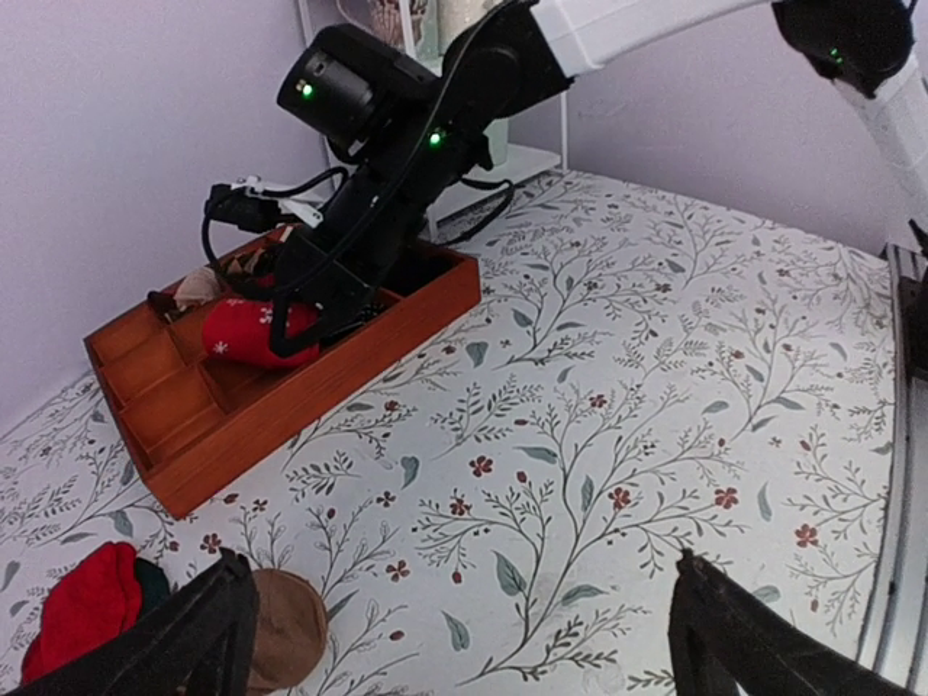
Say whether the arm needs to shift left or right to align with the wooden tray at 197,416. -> left
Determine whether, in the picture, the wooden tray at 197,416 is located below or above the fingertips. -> Above.
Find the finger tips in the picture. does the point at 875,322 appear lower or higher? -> Higher.
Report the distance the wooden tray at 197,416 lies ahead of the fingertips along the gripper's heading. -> About 10.0 inches.
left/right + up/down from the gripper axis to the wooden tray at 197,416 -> Left by 8.9 inches and down by 5.4 inches.
